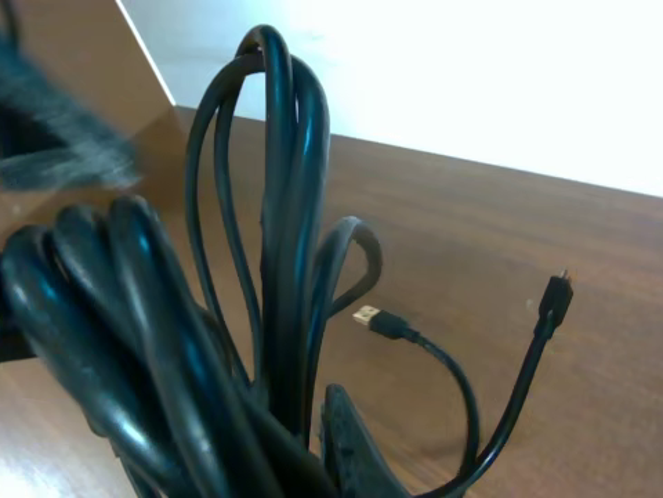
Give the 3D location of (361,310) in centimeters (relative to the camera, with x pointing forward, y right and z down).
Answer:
(51.0, 3.3, 6.9)

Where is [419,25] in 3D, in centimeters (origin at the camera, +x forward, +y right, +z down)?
(54.6, 10.5, -27.1)

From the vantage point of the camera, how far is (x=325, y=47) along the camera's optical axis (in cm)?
65.9

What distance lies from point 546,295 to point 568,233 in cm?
10.0

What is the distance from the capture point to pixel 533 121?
1.787ft

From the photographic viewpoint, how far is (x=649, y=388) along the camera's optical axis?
0.384 metres

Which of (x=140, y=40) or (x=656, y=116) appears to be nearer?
(x=656, y=116)

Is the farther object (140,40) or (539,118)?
(140,40)

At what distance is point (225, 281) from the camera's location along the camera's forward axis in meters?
0.597

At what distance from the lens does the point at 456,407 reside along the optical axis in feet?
1.345

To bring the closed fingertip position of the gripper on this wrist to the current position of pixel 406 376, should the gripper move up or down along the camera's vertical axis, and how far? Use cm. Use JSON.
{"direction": "down", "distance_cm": 9.0}

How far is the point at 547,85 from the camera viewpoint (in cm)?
50.4

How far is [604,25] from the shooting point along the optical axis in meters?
0.433

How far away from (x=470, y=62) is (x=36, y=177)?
1.651ft

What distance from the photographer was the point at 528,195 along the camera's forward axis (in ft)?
1.861

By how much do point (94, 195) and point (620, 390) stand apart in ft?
2.844

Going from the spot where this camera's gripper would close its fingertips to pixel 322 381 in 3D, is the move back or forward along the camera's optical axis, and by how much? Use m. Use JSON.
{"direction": "forward", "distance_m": 0.366}

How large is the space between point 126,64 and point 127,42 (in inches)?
1.80

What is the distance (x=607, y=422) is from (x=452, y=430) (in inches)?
4.79

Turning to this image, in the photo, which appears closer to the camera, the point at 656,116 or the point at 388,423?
the point at 388,423

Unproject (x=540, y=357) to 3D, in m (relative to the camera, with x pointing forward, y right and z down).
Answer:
(0.423, 0.192, 0.100)

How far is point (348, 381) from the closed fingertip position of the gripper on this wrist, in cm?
37.3

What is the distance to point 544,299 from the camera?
45.2 centimetres

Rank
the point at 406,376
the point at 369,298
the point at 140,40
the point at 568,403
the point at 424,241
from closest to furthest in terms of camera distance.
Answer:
1. the point at 568,403
2. the point at 406,376
3. the point at 369,298
4. the point at 424,241
5. the point at 140,40

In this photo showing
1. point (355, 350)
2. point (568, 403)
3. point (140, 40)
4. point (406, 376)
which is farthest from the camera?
point (140, 40)

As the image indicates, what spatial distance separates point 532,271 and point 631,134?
0.587 feet

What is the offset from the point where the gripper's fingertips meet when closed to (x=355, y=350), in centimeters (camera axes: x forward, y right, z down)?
(38.1, 3.0, 7.3)
